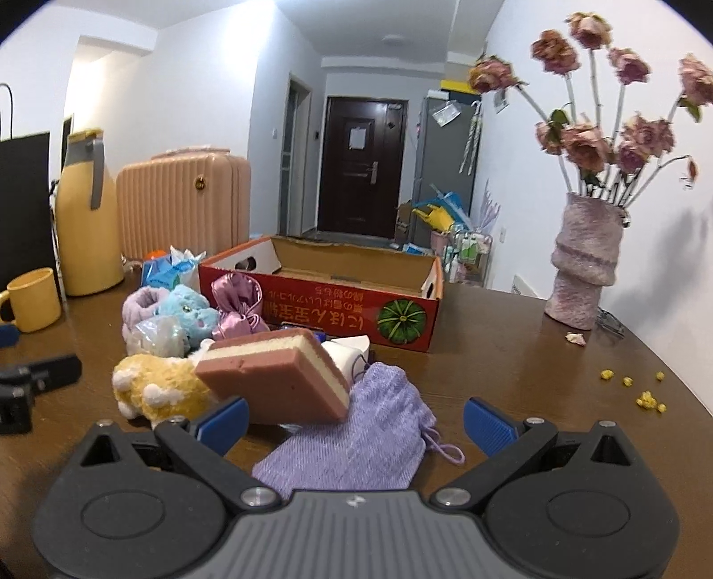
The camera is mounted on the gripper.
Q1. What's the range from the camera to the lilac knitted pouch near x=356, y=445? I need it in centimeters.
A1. 20.7 cm

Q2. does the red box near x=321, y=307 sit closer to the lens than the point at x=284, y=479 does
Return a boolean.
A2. false

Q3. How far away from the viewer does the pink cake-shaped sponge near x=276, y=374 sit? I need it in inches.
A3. 7.8 in

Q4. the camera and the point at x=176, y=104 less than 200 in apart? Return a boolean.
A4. true

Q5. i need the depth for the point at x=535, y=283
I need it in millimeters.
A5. 1216 mm

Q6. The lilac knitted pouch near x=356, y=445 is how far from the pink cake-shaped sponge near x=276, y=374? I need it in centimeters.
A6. 7.0 cm

